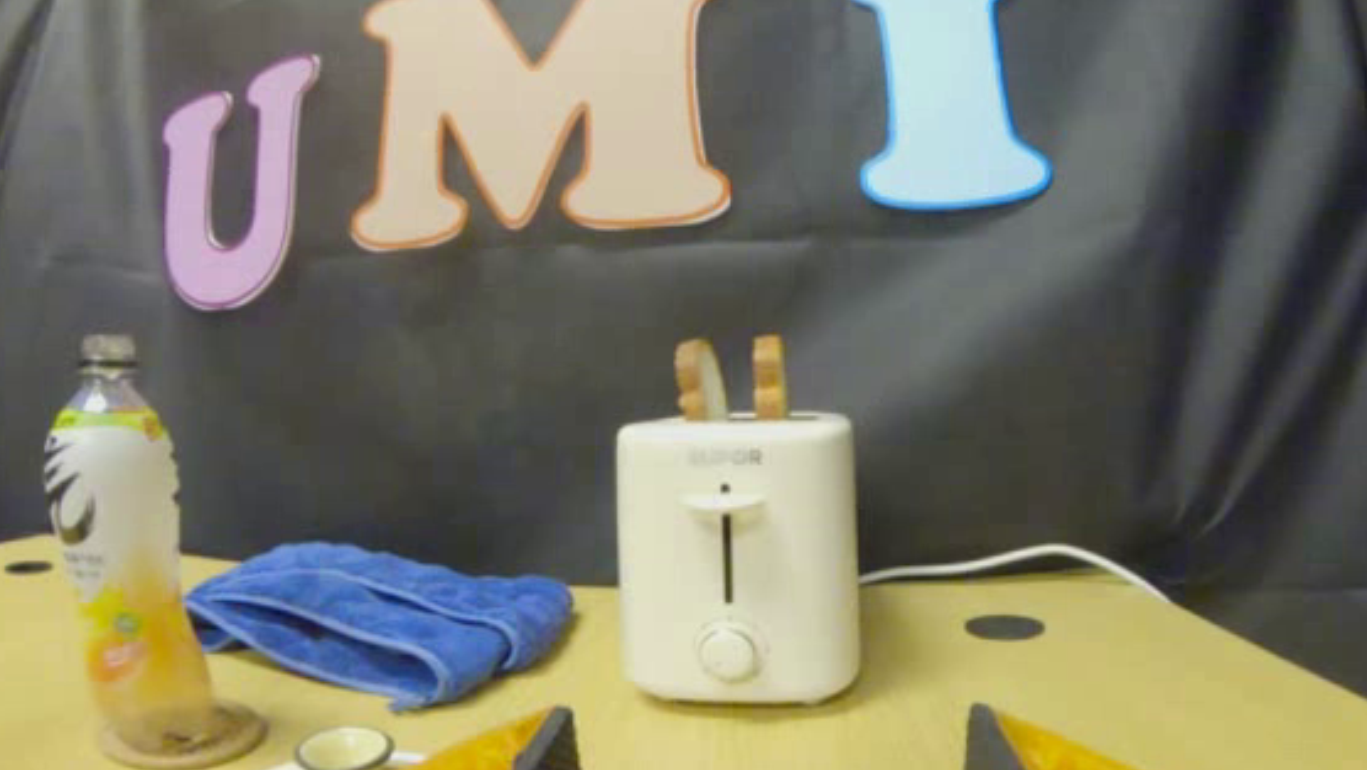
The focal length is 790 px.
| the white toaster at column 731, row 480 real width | 0.137 metres |
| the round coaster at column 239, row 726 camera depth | 0.327 metres |
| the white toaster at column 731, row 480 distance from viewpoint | 0.428 metres |
